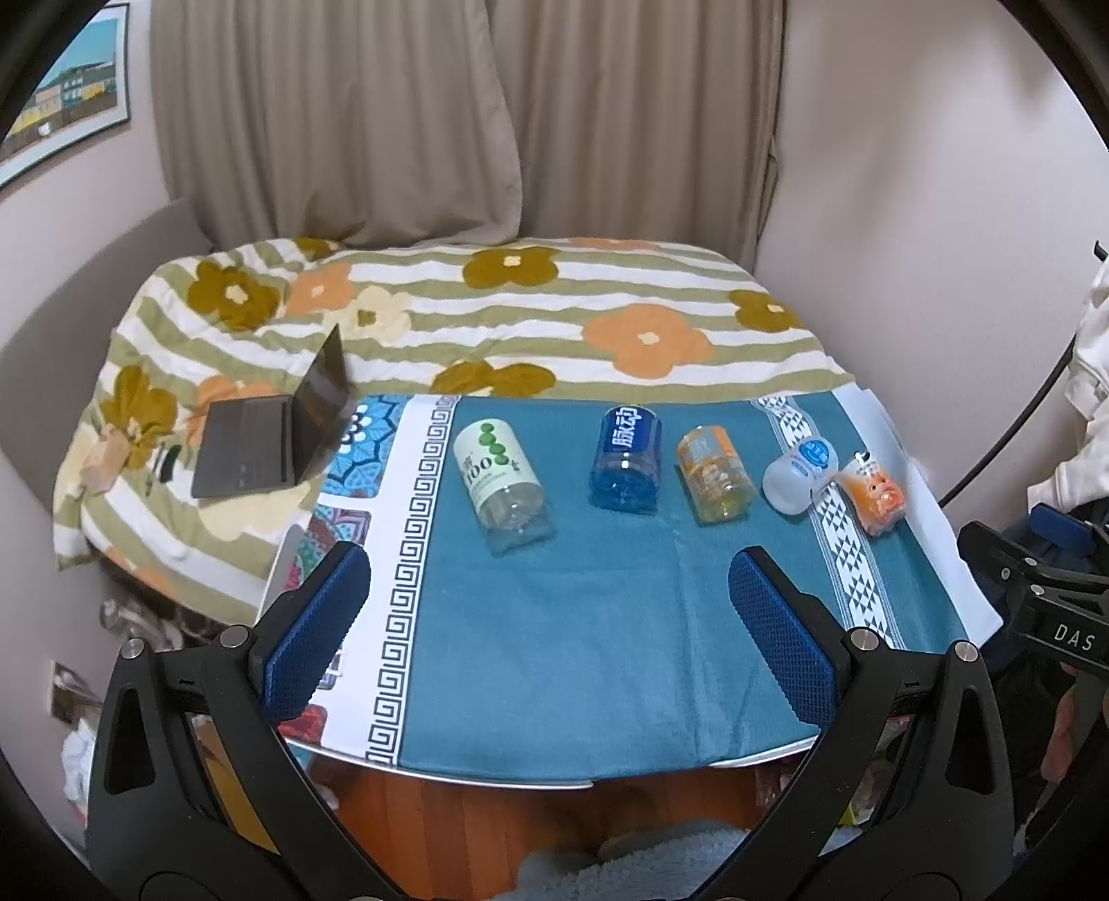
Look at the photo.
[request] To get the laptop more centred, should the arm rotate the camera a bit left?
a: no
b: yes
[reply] b
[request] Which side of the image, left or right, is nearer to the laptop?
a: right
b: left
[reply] b
